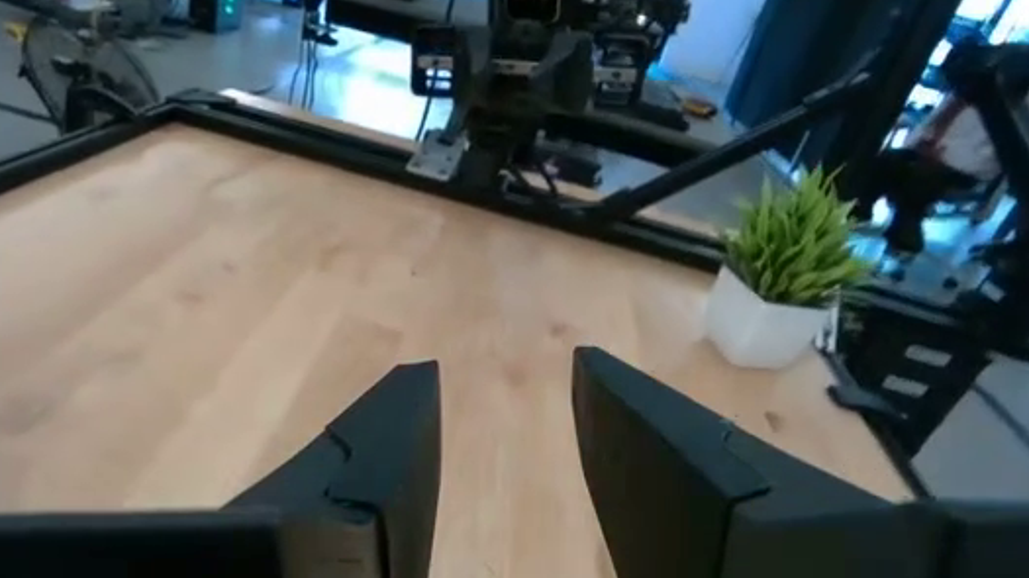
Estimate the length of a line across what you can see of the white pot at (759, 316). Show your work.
Real size ~ 9.5 cm
Edges: (703, 305), (810, 344)
Size in the image = sqrt((810 - 703)**2 + (344 - 305)**2) = 114 px
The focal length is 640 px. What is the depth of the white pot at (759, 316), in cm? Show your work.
Depth = focal length * real size / size in the image = 640 * 9.5 / 114 = 53.3 cm
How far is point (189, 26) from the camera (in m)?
4.014
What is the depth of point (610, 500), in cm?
8.8
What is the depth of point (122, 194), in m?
0.555
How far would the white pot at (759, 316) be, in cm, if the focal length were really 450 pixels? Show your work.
Depth = focal length * real size / size in the image = 450 * 9.5 / 114 = 37.5 cm
